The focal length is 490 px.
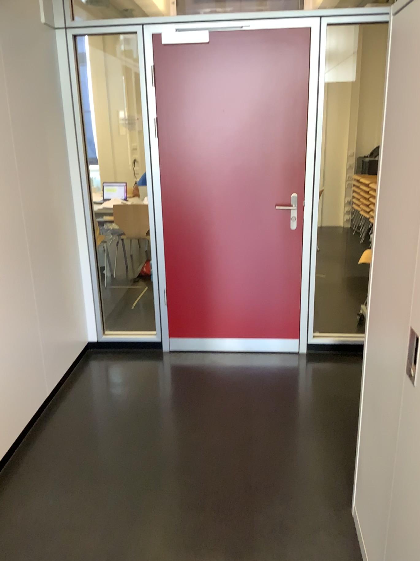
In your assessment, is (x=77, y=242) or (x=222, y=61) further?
(x=77, y=242)

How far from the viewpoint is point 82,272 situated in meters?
3.41

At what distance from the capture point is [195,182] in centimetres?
317

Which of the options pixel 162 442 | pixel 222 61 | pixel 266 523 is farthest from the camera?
pixel 222 61

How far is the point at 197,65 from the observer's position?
294 cm

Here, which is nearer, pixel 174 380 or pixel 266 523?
pixel 266 523

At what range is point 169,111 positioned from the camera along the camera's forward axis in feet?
9.98

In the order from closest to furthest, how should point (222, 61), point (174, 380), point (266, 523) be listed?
point (266, 523) < point (222, 61) < point (174, 380)

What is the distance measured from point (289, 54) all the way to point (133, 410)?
228 cm

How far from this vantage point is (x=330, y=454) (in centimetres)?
242

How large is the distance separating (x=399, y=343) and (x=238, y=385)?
1798mm

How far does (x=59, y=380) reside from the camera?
3063 mm

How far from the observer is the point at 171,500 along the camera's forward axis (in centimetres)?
215

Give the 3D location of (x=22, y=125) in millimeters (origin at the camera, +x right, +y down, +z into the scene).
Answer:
(-986, -816, 2560)

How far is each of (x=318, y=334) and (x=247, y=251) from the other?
0.93 meters

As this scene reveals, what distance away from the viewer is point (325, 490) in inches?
85.9

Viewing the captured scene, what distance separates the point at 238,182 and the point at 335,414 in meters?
1.52

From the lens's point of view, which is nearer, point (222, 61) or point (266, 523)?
point (266, 523)

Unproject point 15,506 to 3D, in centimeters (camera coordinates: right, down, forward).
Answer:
(-85, 99, 214)

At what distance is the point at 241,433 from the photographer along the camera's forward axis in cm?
260

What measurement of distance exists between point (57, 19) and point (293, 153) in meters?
1.61

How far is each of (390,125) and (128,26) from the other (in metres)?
2.11

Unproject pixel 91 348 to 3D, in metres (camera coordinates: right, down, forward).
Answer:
(-0.87, 0.50, 3.61)
